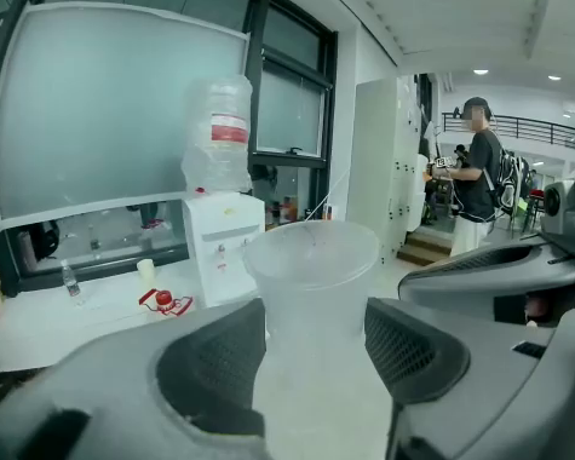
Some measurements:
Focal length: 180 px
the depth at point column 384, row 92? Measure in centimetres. 114.2
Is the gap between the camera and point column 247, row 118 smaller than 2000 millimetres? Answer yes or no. Yes
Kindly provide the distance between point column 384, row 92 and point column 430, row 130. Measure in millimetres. 1787
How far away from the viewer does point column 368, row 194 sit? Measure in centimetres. 147.2
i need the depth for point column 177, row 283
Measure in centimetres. 90.3
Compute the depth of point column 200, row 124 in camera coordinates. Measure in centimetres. 57.6
